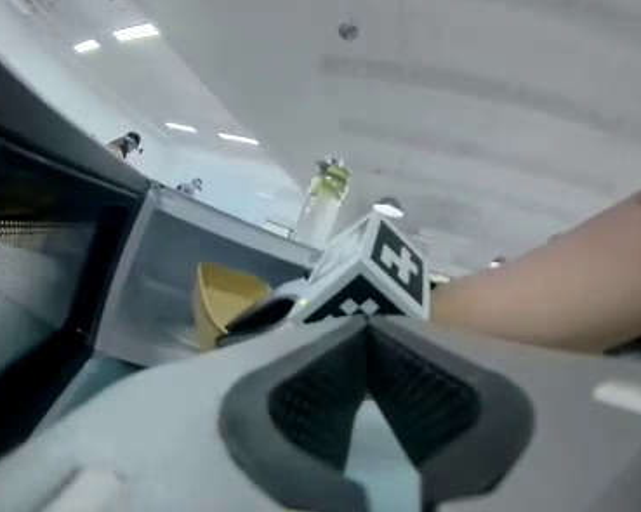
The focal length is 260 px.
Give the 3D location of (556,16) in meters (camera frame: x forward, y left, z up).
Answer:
(1.196, -2.267, 2.183)

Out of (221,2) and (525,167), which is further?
(525,167)

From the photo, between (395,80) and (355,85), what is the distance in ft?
2.186

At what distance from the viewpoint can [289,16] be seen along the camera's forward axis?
2.404 metres

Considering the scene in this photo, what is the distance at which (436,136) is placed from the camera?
385.1 cm

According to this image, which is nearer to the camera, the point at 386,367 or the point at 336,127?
the point at 386,367

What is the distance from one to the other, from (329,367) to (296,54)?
3969 mm

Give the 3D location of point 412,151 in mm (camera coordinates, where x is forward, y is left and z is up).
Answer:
(4451, -1734, 1931)

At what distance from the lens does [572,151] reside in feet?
9.347

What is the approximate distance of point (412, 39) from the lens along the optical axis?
7.664 ft

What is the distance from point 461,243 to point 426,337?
7.400 metres

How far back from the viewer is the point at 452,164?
14.215 feet

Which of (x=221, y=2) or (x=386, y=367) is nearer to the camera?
(x=386, y=367)

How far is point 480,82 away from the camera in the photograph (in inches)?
101.03

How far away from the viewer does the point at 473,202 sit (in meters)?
5.127

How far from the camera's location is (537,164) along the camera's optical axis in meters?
3.434

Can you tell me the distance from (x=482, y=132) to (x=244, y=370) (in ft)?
15.240

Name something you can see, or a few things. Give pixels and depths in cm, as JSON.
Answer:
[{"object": "container", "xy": [221, 301], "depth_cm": 38.6}]
